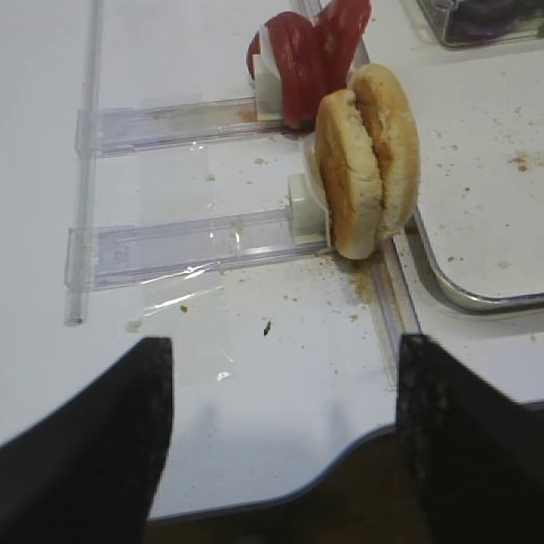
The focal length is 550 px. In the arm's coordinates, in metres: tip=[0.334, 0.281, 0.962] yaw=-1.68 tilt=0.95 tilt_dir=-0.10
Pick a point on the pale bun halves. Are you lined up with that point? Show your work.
Pale bun halves: at (367, 158)
Where the gripper would land if it went straight down: (282, 496)
Offset right in the image ≈ 0.039 m
Offset up in the image ≈ 0.129 m
Image right, in the arm's axes = (cos(yaw), sin(yaw)) = (cos(-1.68), sin(-1.68)) = (-0.109, -0.994)
Image up, in the arm's axes = (-sin(yaw), cos(yaw)) = (0.994, -0.109)
Move = offset right * image right + offset up * image up = 0.039 * (-0.109, -0.994) + 0.129 * (0.994, -0.109) = (0.124, -0.053) m
Goal = tip + move = (0.334, 0.281) + (0.124, -0.053) = (0.458, 0.228) m
Distance to move = sqrt(0.124^2 + (-0.053)^2) = 0.135 m
Lined up (within 0.02 m)? 0.135 >= 0.02, so no
